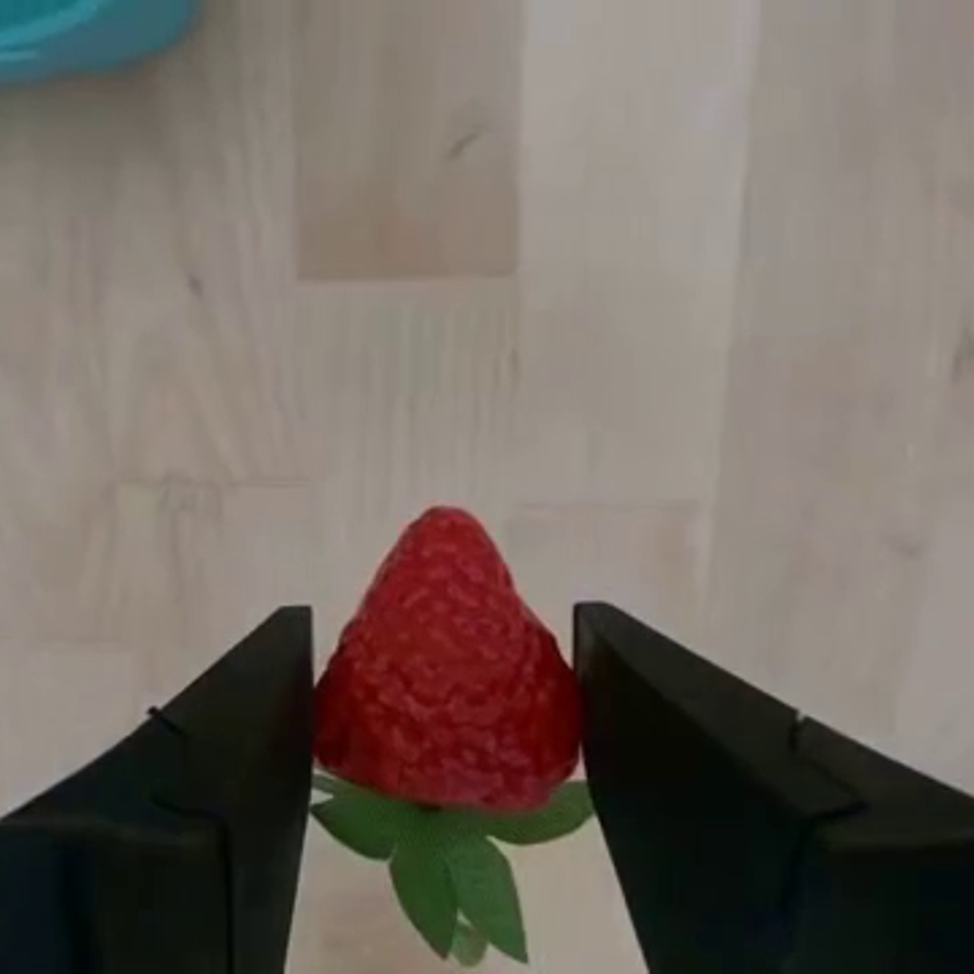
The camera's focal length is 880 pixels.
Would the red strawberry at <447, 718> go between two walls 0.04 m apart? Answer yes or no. Yes
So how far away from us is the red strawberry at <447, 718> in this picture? 0.091 m
